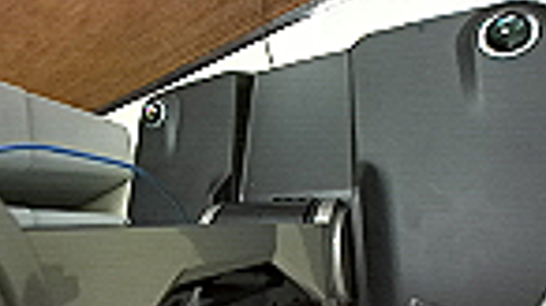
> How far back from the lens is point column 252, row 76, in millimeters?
Close to 604mm.
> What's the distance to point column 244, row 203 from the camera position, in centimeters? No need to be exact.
Its depth is about 41cm.
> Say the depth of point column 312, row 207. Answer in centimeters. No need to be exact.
Roughly 37cm.
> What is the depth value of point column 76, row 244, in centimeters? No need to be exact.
Depth: 13cm.
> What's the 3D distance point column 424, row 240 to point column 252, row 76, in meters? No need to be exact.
About 0.38m.
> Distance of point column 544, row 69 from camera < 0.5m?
Yep
